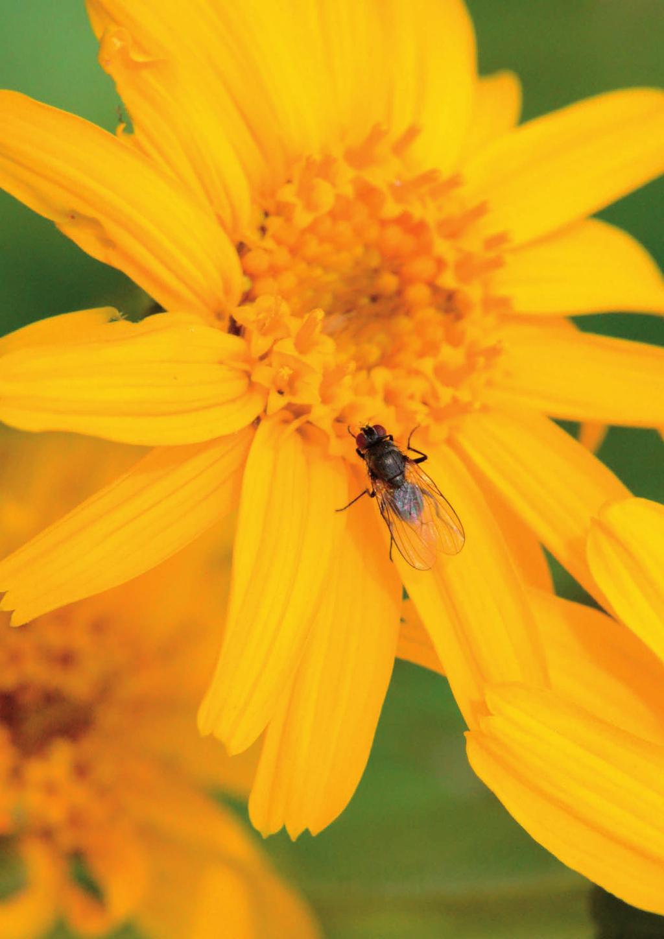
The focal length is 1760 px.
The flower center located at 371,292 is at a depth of 8.3cm.
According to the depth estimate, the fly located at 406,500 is 7.9cm from the camera.
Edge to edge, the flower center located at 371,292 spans 1.3cm.
